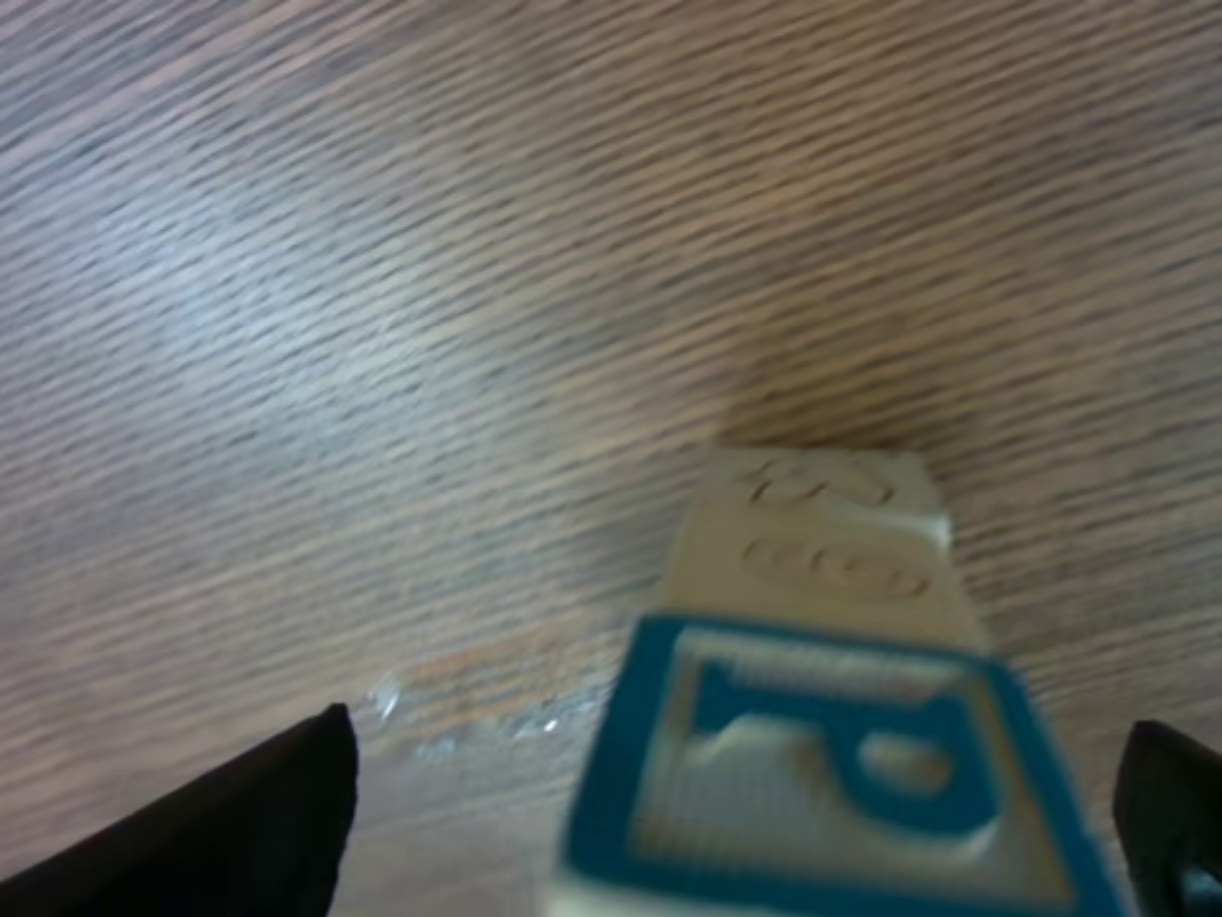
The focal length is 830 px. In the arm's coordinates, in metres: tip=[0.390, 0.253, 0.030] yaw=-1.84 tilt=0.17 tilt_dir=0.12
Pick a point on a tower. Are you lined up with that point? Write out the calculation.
Tower: at (810, 676)
Where the gripper would land: (751, 608)
Offset right in the picture ~ 0.008 m
Offset up in the picture ~ 0.027 m, ignoring height (the point only appears below the landing spot because of the viewpoint)
Picture right, in the arm's axes = (cos(yaw), sin(yaw)) = (cos(-1.84), sin(-1.84)) = (-0.266, -0.964)
Picture up, in the arm's axes = (-sin(yaw), cos(yaw)) = (0.964, -0.266)
Move = offset right * picture right + offset up * picture up = 0.008 * (-0.266, -0.964) + 0.027 * (0.964, -0.266) = (0.024, -0.015) m
Goal = tip + move = (0.390, 0.253) + (0.024, -0.015) = (0.414, 0.238) m
Length of the move = sqrt(0.024**2 + (-0.015)**2) = 0.028 m
Lined up (within 0.02 m)? 0.028 >= 0.02, so no
